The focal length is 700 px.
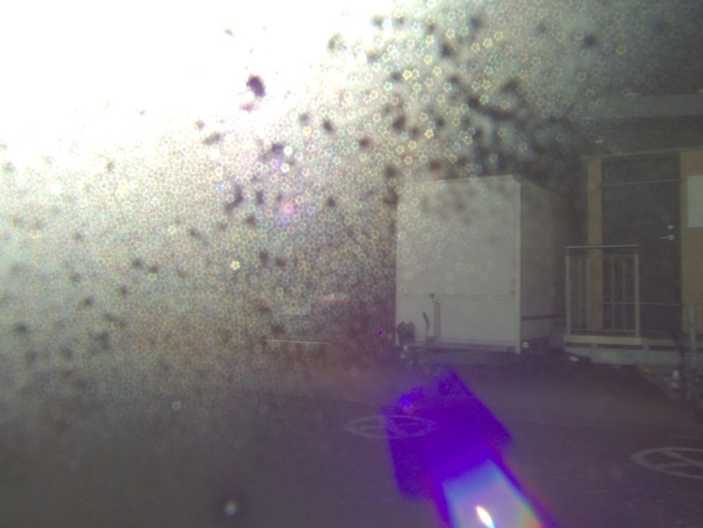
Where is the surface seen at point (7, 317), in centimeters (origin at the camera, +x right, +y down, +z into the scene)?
(-616, 91, 1227)

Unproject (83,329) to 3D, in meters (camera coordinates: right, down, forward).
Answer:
(-5.06, 1.17, 12.94)

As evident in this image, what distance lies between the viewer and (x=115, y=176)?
24.4 meters

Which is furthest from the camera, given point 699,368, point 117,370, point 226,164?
point 226,164

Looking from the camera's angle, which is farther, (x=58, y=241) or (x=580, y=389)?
(x=58, y=241)

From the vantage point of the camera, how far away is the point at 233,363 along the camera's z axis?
33.4 ft

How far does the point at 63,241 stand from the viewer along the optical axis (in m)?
12.6

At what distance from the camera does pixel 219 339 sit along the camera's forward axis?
1384 centimetres

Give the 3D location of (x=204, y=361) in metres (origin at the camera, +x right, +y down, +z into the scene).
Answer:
(-2.25, 1.42, 10.54)

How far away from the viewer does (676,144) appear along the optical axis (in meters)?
7.83

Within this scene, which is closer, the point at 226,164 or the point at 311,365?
the point at 311,365

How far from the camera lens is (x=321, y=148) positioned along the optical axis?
19.3m

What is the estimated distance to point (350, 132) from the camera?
17.5 m

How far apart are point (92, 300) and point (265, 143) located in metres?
7.38

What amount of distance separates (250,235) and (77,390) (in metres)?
18.3

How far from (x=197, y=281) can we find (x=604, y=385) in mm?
7816

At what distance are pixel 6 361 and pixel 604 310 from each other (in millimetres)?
8657

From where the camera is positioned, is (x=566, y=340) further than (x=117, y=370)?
No

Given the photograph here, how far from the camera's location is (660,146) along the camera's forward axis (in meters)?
7.93

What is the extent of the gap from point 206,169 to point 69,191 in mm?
8057

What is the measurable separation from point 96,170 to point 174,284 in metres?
13.2

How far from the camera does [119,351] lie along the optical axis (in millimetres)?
11802

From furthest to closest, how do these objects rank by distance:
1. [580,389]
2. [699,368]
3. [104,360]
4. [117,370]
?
[104,360], [117,370], [580,389], [699,368]
